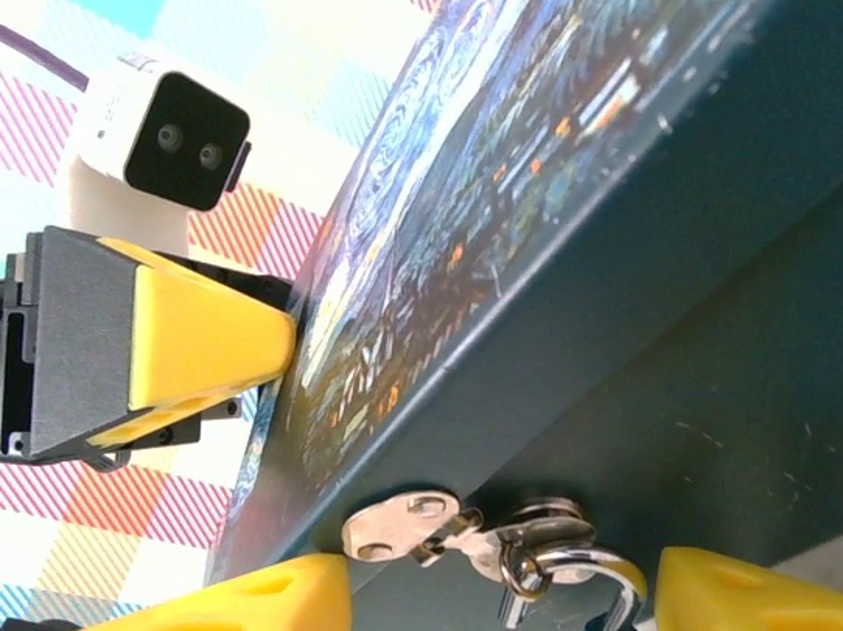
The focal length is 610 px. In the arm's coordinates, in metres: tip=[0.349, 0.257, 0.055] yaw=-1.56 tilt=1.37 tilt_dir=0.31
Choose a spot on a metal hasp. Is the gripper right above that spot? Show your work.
Metal hasp: at (397, 526)
Spot straight below the gripper: (500, 580)
Offset right in the image ≈ 0.003 m
Offset up in the image ≈ 0.002 m
Image right, in the arm's axes = (cos(yaw), sin(yaw)) = (cos(-1.56), sin(-1.56)) = (0.011, -1.000)
Image up, in the arm's axes = (-sin(yaw), cos(yaw)) = (1.000, 0.011)
Move = offset right · image right + offset up · image up = 0.003 · (0.011, -1.000) + 0.002 · (1.000, 0.011) = (0.002, -0.003) m
Goal = tip + move = (0.349, 0.257) + (0.002, -0.003) = (0.351, 0.254) m
Length of the move = √(0.002² + (-0.003)²) = 0.004 m
Lined up (within 0.02 m)? 0.004 < 0.02, so yes
